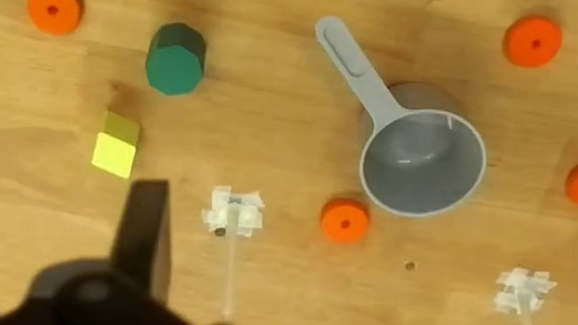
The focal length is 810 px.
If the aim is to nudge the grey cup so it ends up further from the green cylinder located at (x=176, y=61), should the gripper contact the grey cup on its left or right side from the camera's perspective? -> left
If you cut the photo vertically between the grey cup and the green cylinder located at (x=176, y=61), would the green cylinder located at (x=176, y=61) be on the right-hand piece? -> no
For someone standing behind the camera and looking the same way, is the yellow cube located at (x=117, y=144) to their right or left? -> left
